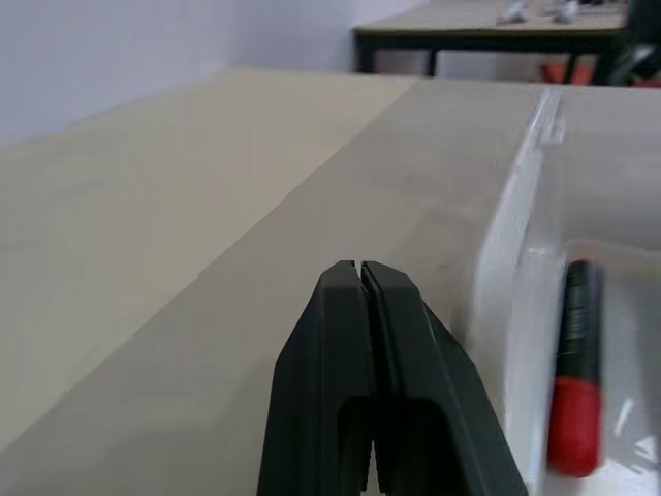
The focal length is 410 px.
Prompt: point (590, 360) or point (281, 373) nearer to camera
Reply in plain English.
Response: Going with point (281, 373).

Prompt: Taking 4 inches as the threshold, is point (465, 399) beyond it from the camera? True or false?
Response: False.

Prompt: what is distance between point (281, 373) and point (346, 283)
Reply in plain English.
Response: Roughly 0.9 inches.

Prompt: Find out if point (573, 238) is farther than 21 inches from the camera
True or false?
Response: False.

